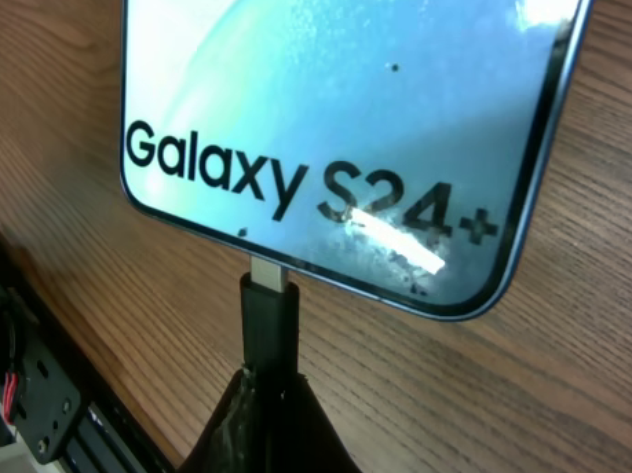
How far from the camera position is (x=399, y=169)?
0.203ft

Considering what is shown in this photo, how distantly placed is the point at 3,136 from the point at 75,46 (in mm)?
121

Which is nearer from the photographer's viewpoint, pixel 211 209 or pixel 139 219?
pixel 211 209

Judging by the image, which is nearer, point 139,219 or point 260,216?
point 260,216

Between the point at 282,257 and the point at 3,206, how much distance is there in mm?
430

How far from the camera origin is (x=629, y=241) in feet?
0.661

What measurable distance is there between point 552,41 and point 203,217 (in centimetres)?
5.8

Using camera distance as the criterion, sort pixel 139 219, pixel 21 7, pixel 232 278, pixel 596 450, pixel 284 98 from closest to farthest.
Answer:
pixel 284 98
pixel 596 450
pixel 232 278
pixel 139 219
pixel 21 7

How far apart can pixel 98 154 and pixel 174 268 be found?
122 mm

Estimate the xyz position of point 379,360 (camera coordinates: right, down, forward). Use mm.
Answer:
(33, 66, 242)

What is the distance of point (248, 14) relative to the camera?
0.068 meters

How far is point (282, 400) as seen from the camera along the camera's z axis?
0.266 ft

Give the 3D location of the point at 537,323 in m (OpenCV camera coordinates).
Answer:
(0.101, 0.040, 0.214)

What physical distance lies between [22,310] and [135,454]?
0.146m

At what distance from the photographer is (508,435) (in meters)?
0.216

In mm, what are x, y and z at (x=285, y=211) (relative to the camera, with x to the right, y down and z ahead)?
(-5, -4, 71)

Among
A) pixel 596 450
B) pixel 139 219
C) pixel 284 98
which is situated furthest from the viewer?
pixel 139 219

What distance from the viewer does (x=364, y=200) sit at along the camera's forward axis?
65mm

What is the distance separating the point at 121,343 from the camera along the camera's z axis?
0.319 m

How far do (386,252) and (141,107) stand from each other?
5.3 centimetres

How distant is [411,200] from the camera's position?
6.2 centimetres

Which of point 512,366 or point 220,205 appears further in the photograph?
point 512,366

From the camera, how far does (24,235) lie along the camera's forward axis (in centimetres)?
37.7
